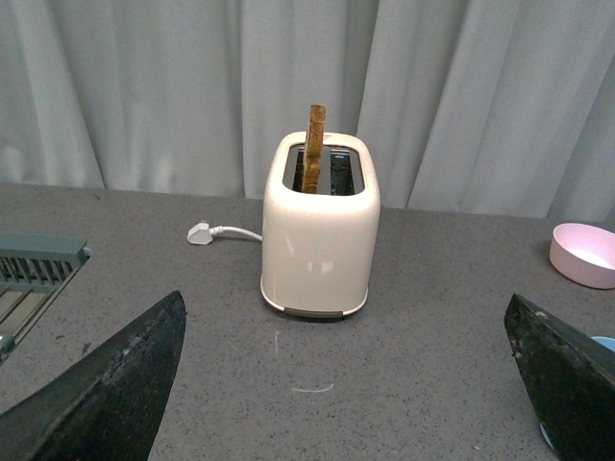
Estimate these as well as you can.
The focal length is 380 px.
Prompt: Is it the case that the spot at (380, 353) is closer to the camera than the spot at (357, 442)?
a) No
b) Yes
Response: a)

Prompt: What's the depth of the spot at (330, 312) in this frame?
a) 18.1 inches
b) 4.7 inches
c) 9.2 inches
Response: a)

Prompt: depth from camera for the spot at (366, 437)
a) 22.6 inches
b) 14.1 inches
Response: b)

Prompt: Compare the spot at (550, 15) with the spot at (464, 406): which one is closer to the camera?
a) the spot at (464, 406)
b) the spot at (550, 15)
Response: a)

